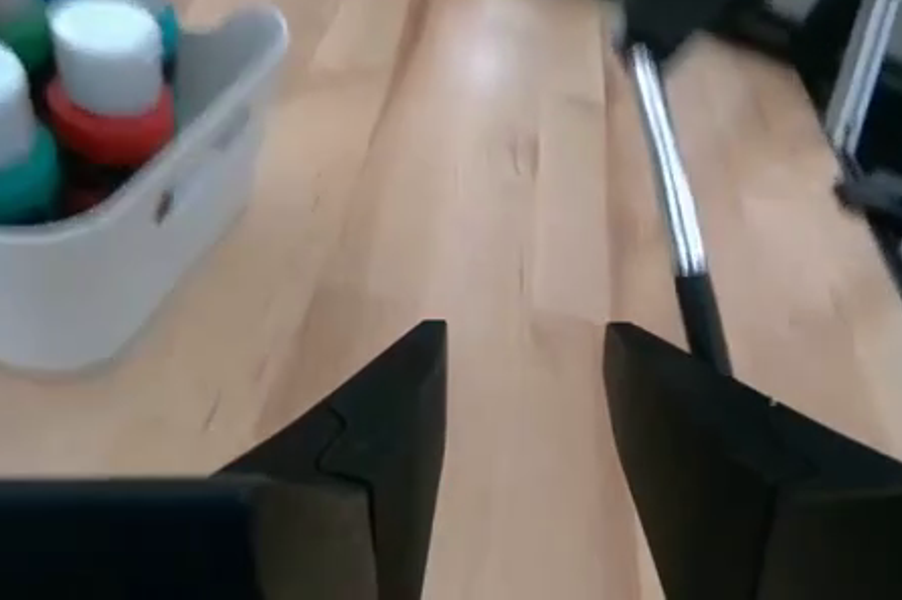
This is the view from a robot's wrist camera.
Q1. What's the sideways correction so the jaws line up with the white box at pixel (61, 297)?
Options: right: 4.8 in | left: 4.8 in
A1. left: 4.8 in

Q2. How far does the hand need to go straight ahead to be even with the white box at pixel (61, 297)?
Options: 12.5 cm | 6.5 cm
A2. 6.5 cm

